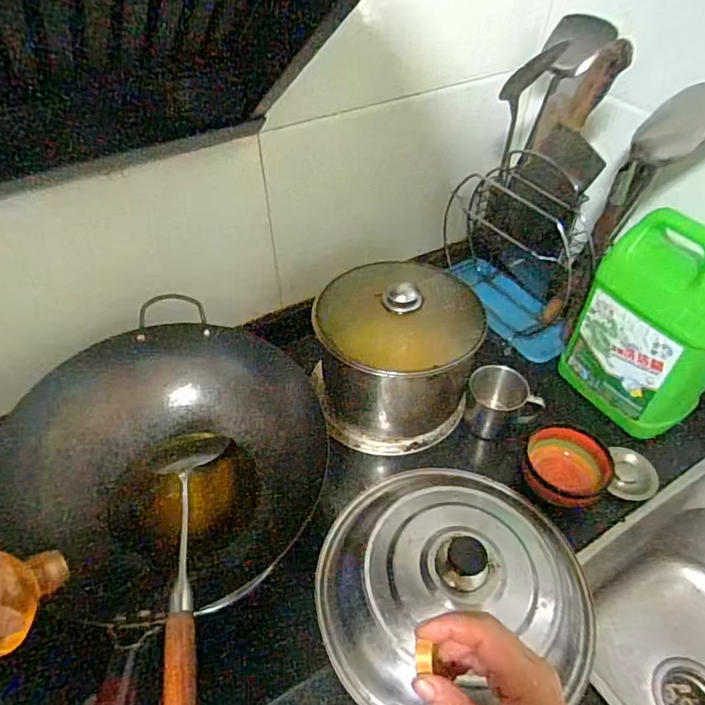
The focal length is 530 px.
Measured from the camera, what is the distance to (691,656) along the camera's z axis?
72.2cm

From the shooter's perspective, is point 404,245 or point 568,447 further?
point 404,245

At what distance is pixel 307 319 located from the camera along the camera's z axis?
709mm

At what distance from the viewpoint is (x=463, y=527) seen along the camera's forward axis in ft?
1.97

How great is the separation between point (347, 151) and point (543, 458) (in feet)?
1.74

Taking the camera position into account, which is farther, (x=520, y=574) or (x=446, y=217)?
(x=446, y=217)

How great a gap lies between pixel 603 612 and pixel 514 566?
0.972 feet

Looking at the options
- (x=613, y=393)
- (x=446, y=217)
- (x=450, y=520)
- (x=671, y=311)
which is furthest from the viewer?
(x=446, y=217)

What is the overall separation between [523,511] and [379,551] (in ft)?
0.63

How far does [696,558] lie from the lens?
2.586ft

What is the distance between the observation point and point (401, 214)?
0.92m

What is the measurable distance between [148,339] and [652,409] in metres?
0.69

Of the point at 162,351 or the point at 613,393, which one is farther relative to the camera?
the point at 613,393

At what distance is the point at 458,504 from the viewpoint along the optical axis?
2.097ft

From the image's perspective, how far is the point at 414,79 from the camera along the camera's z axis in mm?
1050

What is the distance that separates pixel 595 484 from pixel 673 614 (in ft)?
0.90

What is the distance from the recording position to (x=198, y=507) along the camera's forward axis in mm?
617

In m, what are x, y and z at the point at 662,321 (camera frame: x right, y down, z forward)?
(0.403, -0.040, 0.688)

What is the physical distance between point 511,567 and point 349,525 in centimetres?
19.3

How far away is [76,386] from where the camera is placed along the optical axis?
2.120 ft

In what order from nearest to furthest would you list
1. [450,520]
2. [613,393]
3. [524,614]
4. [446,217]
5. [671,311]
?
[524,614] → [450,520] → [671,311] → [613,393] → [446,217]

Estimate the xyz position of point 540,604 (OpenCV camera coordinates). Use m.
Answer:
(0.203, 0.272, 0.553)

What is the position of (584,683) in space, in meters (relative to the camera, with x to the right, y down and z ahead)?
(0.244, 0.350, 0.538)
